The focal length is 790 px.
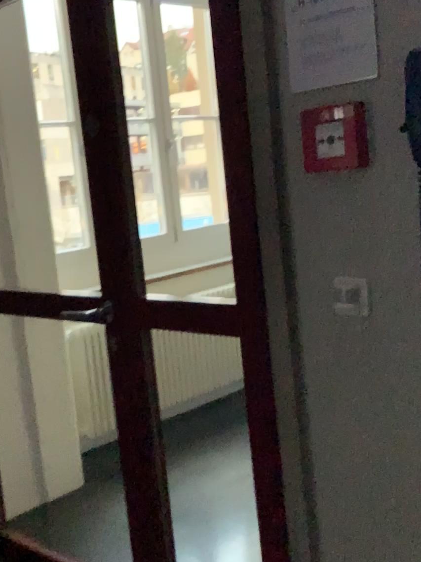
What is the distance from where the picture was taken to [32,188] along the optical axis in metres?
3.57

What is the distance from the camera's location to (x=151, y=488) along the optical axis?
2.32m

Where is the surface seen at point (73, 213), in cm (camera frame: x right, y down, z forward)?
(-80, -39, 455)

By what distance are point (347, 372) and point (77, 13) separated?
1292mm

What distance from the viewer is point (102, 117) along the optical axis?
89.7 inches

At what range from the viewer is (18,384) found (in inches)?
139

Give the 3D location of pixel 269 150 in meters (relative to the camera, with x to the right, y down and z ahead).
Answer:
(0.13, -0.30, 1.81)

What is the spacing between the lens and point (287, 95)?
176cm

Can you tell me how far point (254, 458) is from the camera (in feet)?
6.39

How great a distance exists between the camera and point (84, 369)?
3982mm

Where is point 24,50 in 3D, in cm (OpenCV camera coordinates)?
(-87, -107, 364)

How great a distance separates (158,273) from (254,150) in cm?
284

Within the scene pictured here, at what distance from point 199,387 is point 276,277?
292 centimetres

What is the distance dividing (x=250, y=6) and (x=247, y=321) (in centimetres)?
74

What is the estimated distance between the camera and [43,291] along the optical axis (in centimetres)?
366

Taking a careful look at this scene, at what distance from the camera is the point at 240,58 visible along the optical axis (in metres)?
1.88
